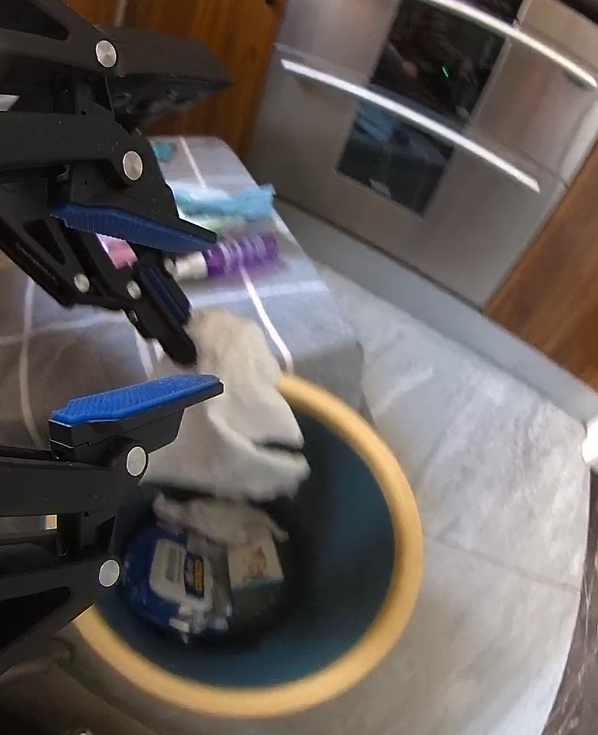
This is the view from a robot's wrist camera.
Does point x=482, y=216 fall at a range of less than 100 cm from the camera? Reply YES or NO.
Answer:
YES.
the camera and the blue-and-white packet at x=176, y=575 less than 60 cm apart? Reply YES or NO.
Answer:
YES.
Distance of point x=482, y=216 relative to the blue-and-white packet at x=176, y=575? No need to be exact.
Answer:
Approximately 69 cm.
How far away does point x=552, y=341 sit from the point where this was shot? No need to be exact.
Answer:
Approximately 67 cm.
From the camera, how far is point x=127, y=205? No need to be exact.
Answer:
Approximately 7 cm.
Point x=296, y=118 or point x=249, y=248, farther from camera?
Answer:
Point x=296, y=118.
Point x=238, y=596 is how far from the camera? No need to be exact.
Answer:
Approximately 39 cm.
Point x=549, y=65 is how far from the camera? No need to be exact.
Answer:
Approximately 35 cm.
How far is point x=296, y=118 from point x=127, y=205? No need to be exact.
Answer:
Approximately 70 cm.
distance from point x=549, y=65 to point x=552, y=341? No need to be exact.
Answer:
Approximately 53 cm.
